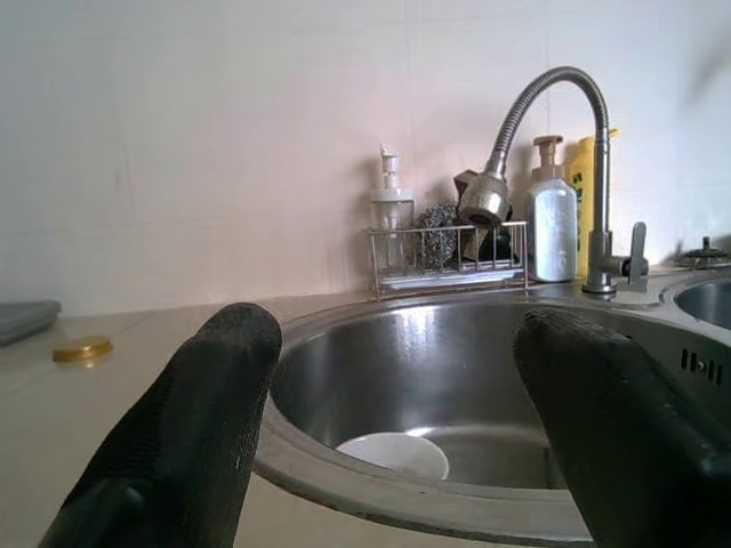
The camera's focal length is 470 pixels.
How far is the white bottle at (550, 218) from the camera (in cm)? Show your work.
Actual span ≈ 18.5 cm
Edges: (548, 136), (553, 281)
Span in pixels = √((553 − 548)² + (281 − 136)²) = 145 px
Distance = focal length × actual span / span in pixels = 470 × 18.5 / 145 = 60.0 cm
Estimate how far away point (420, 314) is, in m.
0.551
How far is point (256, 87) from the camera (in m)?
0.592
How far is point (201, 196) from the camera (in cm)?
60.7
